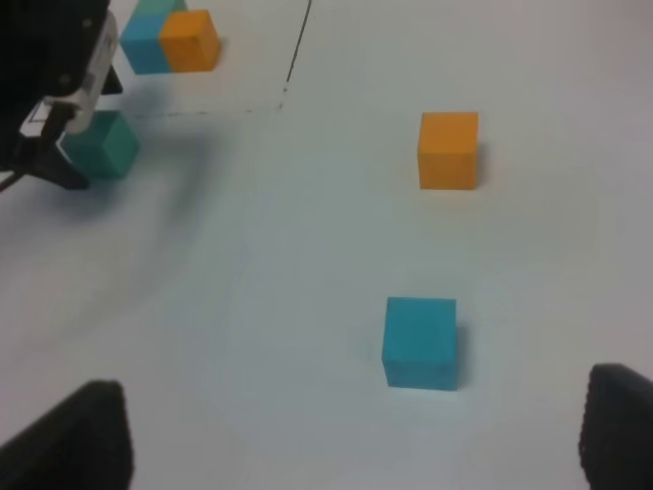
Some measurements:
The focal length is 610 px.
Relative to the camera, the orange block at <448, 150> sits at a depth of 17.0 inches.
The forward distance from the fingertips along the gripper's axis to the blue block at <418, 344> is 8.1 inches.
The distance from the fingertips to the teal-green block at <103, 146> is 17.6 inches.
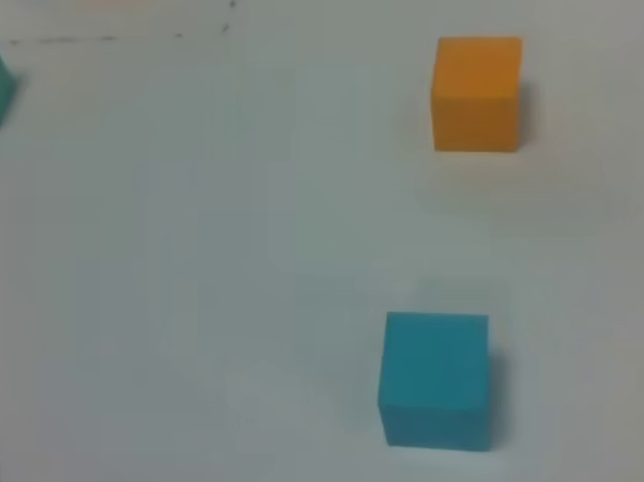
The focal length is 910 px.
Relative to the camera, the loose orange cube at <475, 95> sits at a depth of 17.1 inches.
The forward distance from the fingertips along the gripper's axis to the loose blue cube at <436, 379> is 8.1 inches.
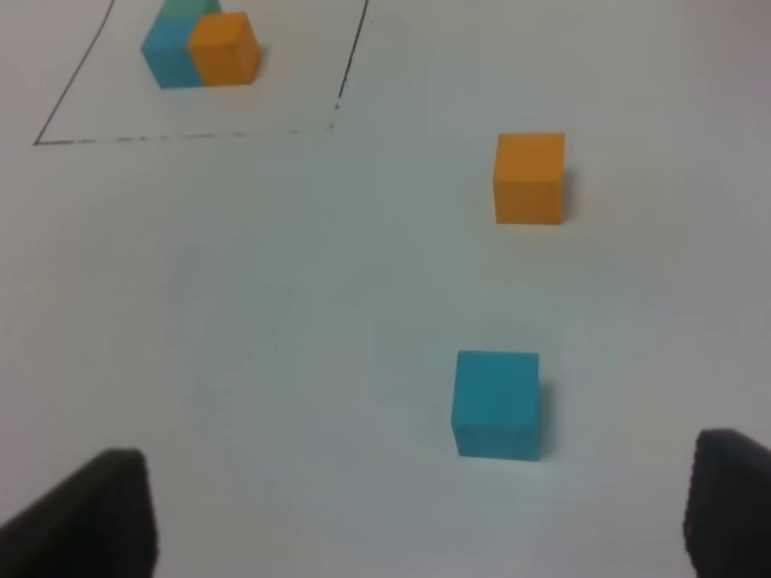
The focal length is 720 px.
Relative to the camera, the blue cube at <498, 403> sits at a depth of 13.9 inches.
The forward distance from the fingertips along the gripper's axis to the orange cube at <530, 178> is 12.9 inches.
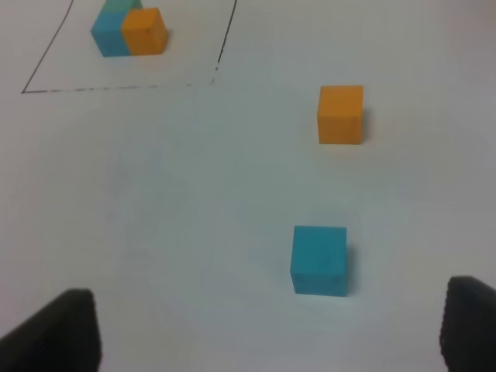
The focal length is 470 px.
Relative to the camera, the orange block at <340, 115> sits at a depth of 17.1 inches.
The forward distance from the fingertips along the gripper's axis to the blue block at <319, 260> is 8.1 inches.
